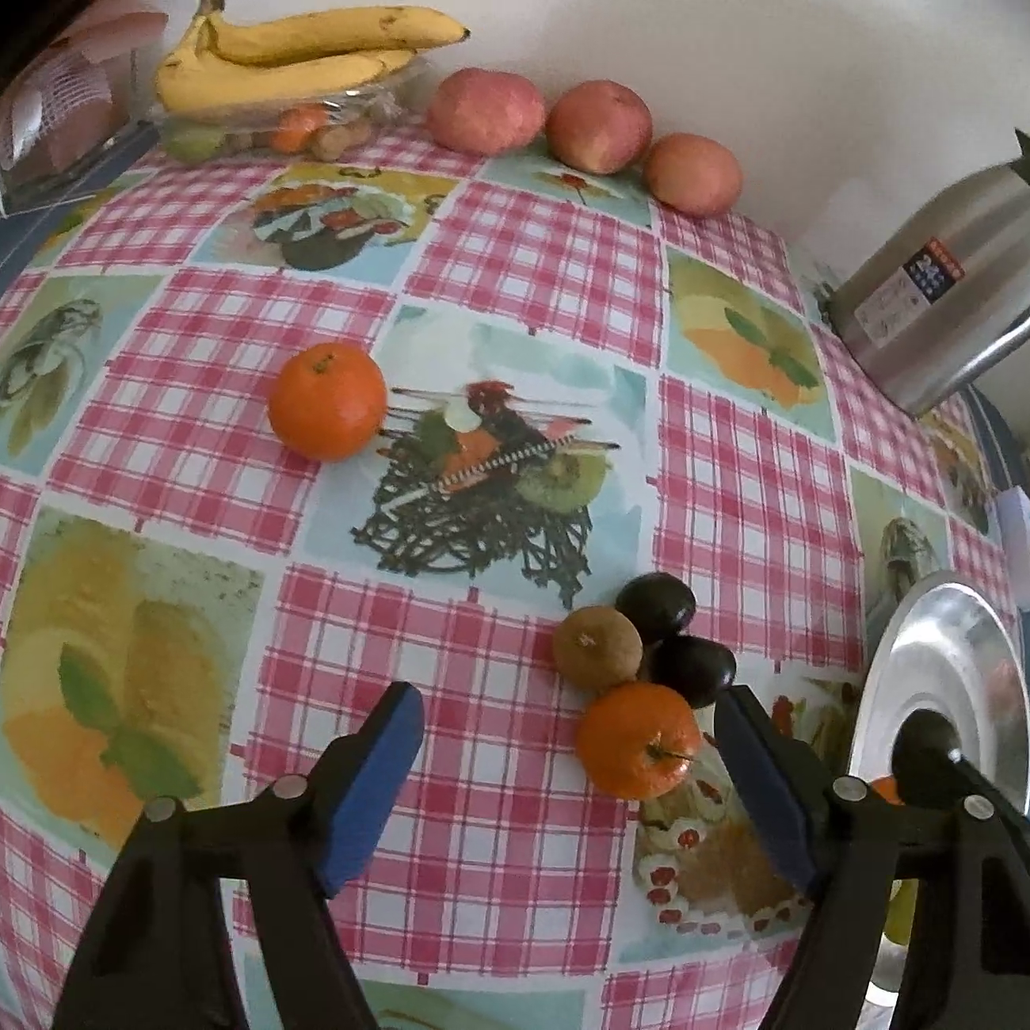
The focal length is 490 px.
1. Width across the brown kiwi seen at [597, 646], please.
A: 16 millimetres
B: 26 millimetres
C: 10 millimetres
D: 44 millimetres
B
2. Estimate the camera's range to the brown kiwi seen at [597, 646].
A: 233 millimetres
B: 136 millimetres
B
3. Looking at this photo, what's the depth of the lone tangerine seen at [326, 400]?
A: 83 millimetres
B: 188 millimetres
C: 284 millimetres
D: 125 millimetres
D
